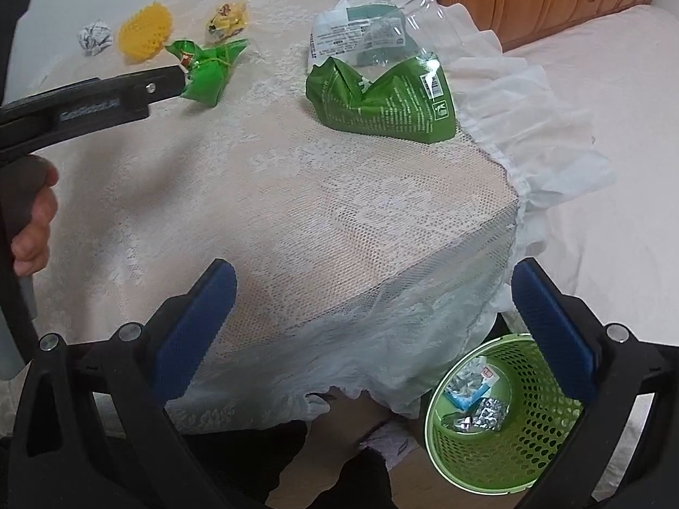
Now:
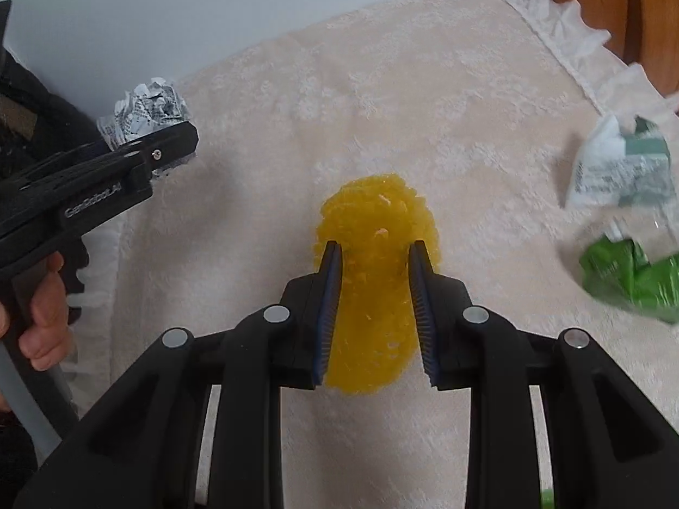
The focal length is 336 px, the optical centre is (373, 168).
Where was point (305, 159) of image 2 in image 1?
hidden
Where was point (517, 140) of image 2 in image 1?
[279, 43]
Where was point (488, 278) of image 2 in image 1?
[243, 131]
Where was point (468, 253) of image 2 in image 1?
[230, 119]
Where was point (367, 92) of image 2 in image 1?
hidden
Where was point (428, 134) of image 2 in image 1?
hidden
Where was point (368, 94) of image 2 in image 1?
hidden
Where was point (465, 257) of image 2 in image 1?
[228, 122]
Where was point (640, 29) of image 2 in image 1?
out of view
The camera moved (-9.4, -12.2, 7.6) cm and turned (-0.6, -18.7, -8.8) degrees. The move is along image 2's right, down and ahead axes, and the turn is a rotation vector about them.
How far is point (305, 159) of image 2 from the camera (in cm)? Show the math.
In image 1: hidden, so can't triangulate
Depth ≈ 32.5 cm
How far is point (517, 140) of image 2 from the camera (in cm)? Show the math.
In image 1: (279, 43)
Lens distortion: too large to triangulate
Depth ≈ 27.7 cm
